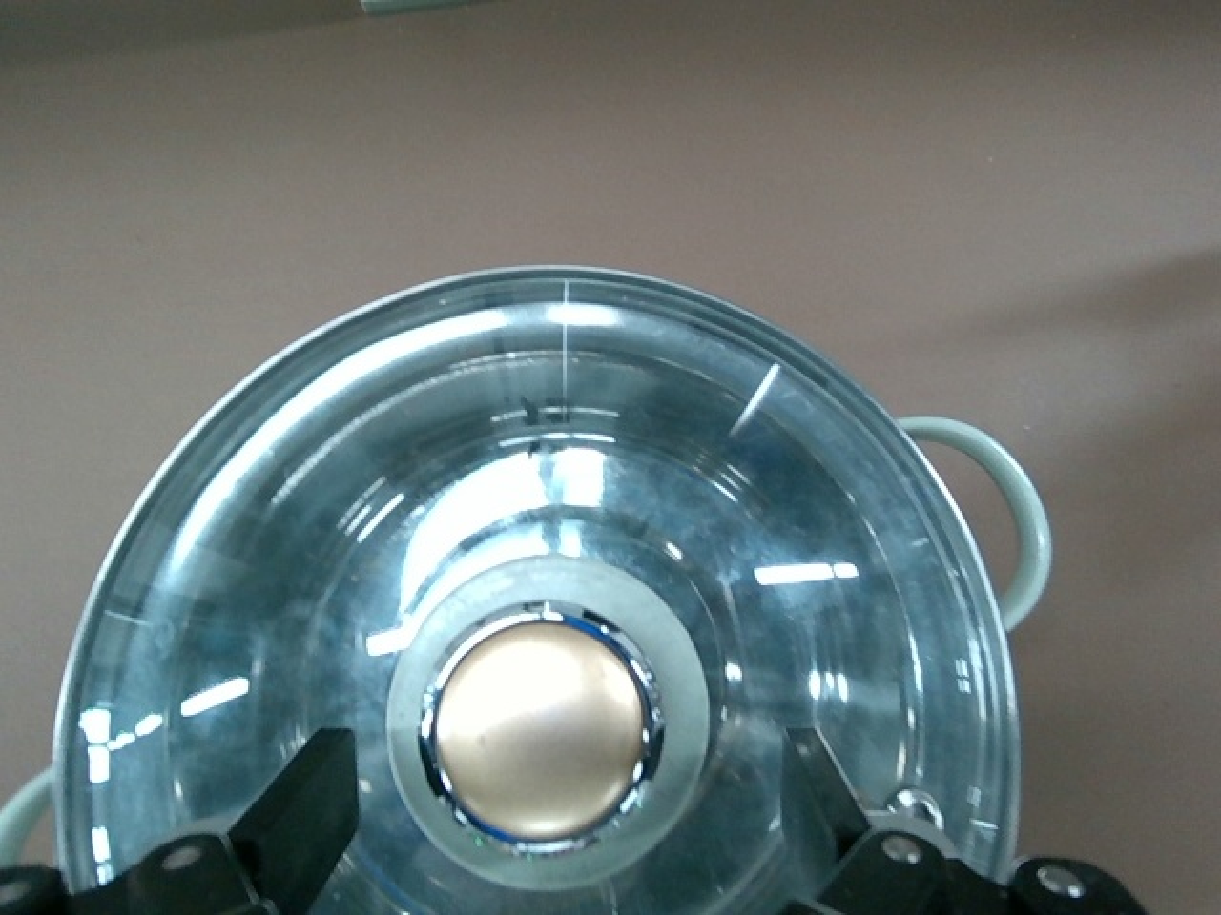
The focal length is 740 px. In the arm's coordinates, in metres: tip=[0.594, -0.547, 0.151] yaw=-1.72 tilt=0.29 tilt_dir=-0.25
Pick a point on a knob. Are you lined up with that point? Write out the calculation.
Knob: at (542, 719)
Where the gripper would land: (570, 745)
Gap right in the image ≈ -0.005 m
Gap up in the image ≈ 0.008 m
Image right, in the arm's axes = (cos(yaw), sin(yaw)) = (cos(-1.72), sin(-1.72)) = (-0.149, -0.989)
Image up, in the arm's axes = (-sin(yaw), cos(yaw)) = (0.989, -0.149)
Move = gap right * image right + gap up * image up = -0.005 * (-0.149, -0.989) + 0.008 * (0.989, -0.149) = (0.009, 0.004) m
Goal = tip + move = (0.594, -0.547) + (0.009, 0.004) = (0.603, -0.543) m
Distance to move = sqrt(0.009^2 + 0.004^2) = 0.010 m
Lined up (within 0.02 m)? 0.010 < 0.02, so yes
